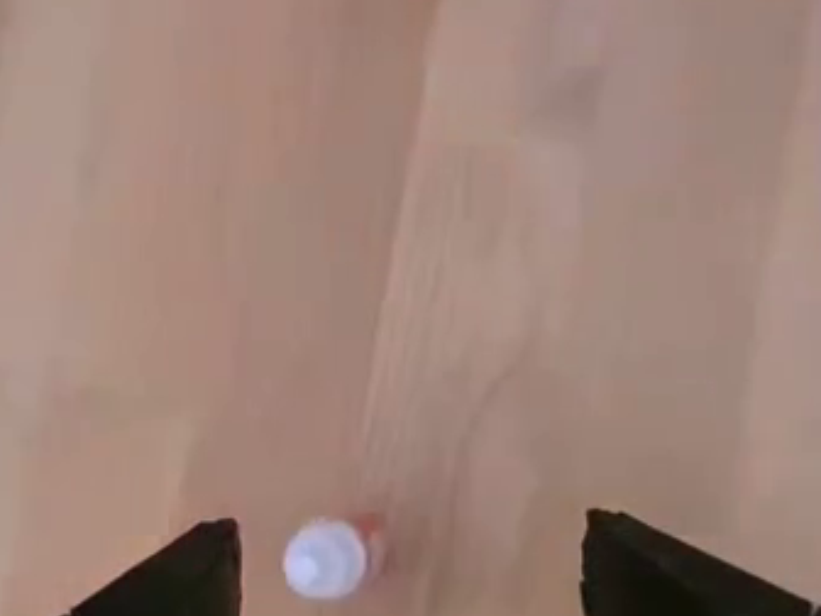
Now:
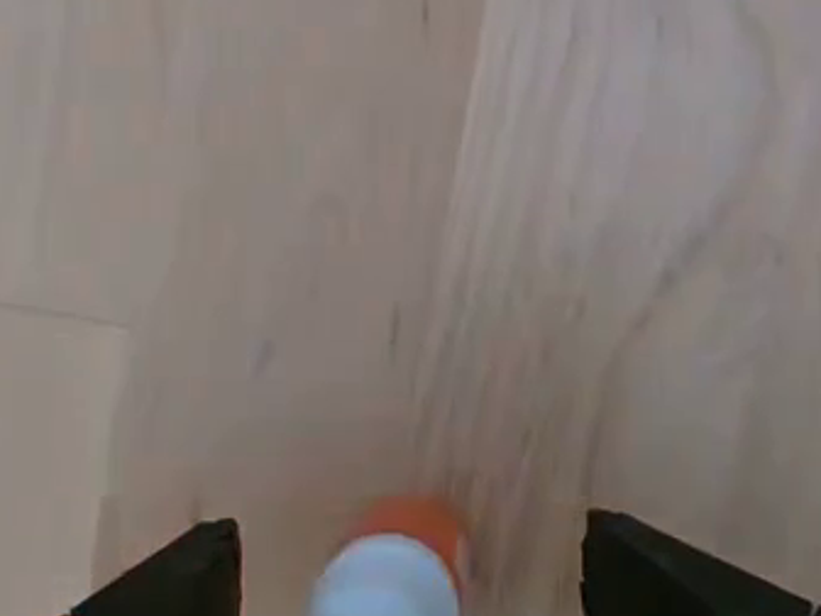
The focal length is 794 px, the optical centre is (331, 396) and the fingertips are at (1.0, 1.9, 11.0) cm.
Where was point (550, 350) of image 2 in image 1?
[429, 433]
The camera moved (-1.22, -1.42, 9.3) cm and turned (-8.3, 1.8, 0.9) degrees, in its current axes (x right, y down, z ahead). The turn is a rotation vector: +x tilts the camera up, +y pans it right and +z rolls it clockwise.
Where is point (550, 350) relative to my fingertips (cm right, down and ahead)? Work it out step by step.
In image 1: (429, 433)
Lens distortion: small
Corrected for the turn = (429, 433) rotated by (8.3, -1.8, -0.9) degrees = (404, 316)
Shift in x = 404 − 550 = -146 px
Pixels from centre = 404 − 331 = 73 px
Depth = (focal length × move right − pixels from centre × move ahead) ÷ shift = (794 × (-1.22) − 73 × 9.3) ÷ (-146) = (-968.68 − 678.9) ÷ (-146) = -1647.58 ÷ (-146) = 11.3 cm
Right of the camera = (x − centre x) × depth ÷ focal length = (550 − 331) × 11.3 ÷ 794 = 3.1 cm
Down from the camera = (y − centre y) × depth ÷ focal length = (350 − 396) × 11.3 ÷ 794 = -0.7 cm
Offset = (right, down, depth) − fingertips = (3.1, -0.7, 11.3) − (1.0, 1.9, 11.0) = (2.1, -2.6, 0.3) cm
Between the fingers? no
